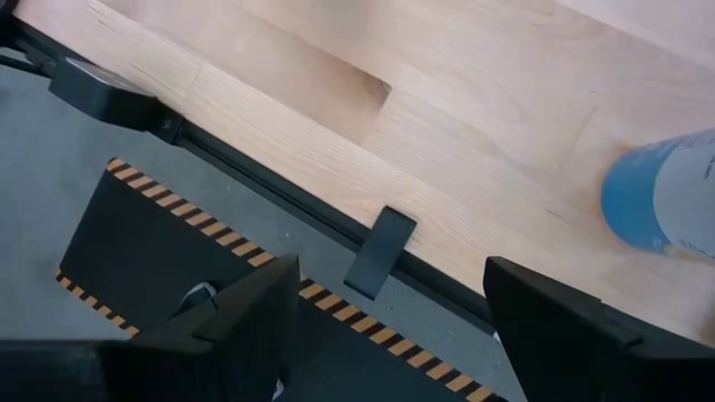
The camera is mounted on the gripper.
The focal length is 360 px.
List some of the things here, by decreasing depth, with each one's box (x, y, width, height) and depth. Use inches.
black mat: [57, 160, 443, 241]; 48.3 in
black rectangular clip: [344, 207, 73, 93]; 9.5 in
blue cylindrical container: [601, 130, 114, 132]; 6.5 in

